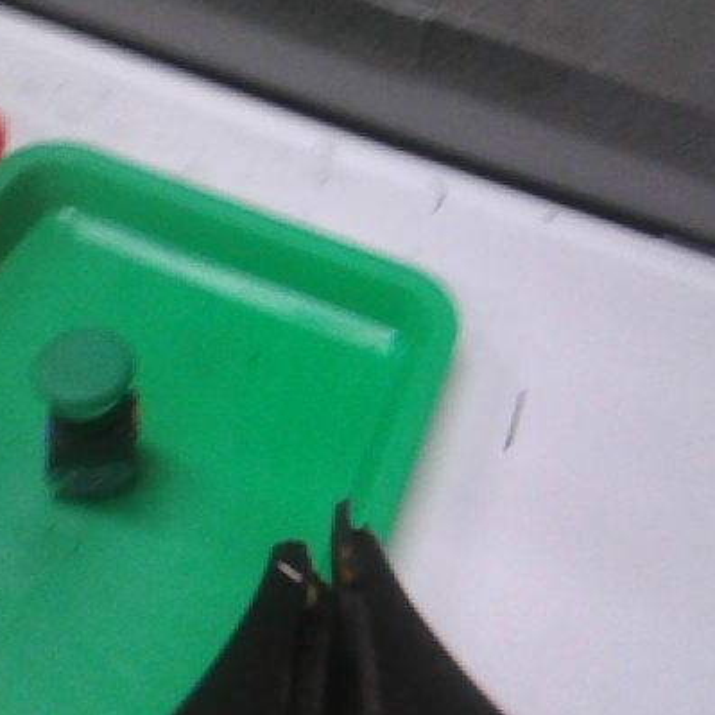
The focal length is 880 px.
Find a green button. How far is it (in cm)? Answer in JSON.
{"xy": [85, 370], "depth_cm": 33.7}
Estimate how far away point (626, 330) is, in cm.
50.3
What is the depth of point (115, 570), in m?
0.370
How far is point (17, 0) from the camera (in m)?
0.602
